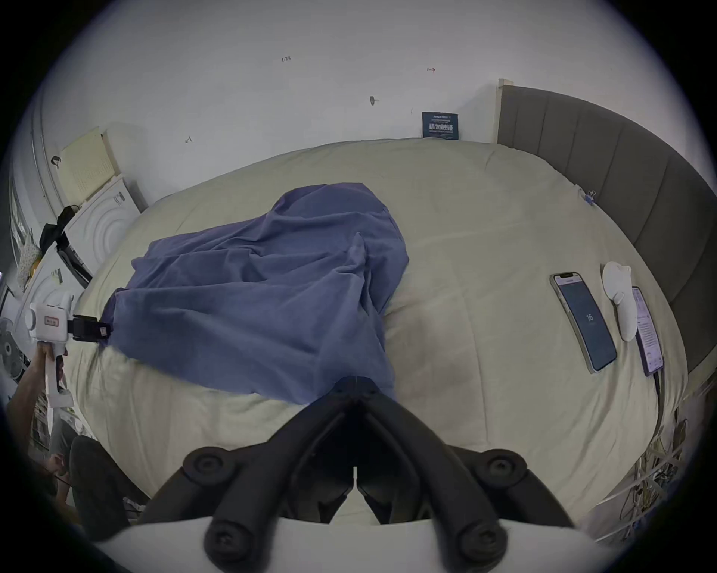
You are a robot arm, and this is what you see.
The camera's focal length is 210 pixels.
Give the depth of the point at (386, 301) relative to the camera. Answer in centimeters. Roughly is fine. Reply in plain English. The distance from the camera to the point at (386, 301) is 22 centimeters.
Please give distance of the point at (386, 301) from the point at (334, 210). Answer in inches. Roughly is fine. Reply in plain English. The segment joining the point at (386, 301) and the point at (334, 210) has a length of 7 inches.
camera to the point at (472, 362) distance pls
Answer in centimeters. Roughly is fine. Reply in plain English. The camera is separated from the point at (472, 362) by 17 centimeters.
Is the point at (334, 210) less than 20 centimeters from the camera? no
